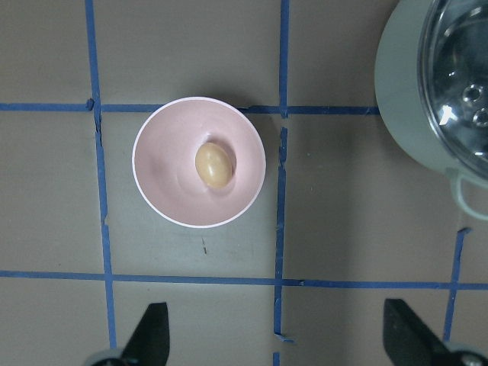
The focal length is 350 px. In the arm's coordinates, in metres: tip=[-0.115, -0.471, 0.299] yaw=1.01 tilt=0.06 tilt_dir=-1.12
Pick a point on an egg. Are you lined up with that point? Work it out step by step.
Egg: pixel (212, 160)
Spot straight below the gripper: (264, 188)
Gap right in the image: about -0.063 m
Gap up in the image: about 0.043 m
Image right, in the arm's axes = (cos(yaw), sin(yaw)) = (cos(1.01), sin(1.01)) = (0.532, 0.847)
Image up, in the arm's axes = (-sin(yaw), cos(yaw)) = (-0.847, 0.532)
Move = gap right * image right + gap up * image up = -0.063 * (0.532, 0.847) + 0.043 * (-0.847, 0.532) = (-0.070, -0.030) m
Target = tip + move = (-0.115, -0.471) + (-0.070, -0.030) = (-0.185, -0.501) m
Distance to move = sqrt((-0.070)^2 + (-0.030)^2) = 0.076 m
Lined up (within 0.02 m)? 0.076 >= 0.02, so no
